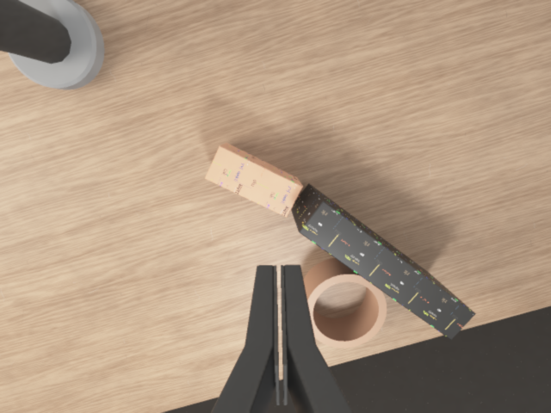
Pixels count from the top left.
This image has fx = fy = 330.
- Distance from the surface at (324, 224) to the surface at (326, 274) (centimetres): 10.1 cm
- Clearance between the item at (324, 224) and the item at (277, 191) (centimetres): 0.9 cm
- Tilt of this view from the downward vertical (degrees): 14°
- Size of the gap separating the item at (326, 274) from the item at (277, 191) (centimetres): 8.9 cm
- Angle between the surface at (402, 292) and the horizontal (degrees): 0°
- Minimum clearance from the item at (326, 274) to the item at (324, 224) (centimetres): 0.7 cm
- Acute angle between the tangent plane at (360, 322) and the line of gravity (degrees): 0°
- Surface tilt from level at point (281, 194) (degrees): 0°
